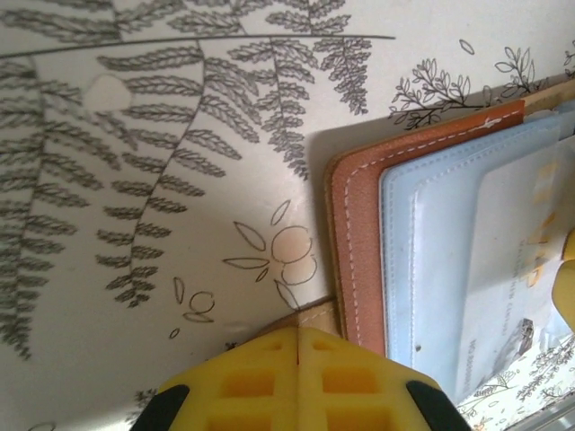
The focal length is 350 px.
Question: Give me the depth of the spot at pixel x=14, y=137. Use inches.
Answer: 2.2in

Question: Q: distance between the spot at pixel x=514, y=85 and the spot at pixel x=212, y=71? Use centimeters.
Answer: 8.0cm

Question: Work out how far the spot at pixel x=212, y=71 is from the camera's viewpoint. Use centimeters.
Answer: 6.3cm

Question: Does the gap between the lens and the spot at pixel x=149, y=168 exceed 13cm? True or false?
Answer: false

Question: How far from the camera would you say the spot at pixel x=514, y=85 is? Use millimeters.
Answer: 92mm

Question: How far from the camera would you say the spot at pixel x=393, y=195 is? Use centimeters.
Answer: 8.1cm

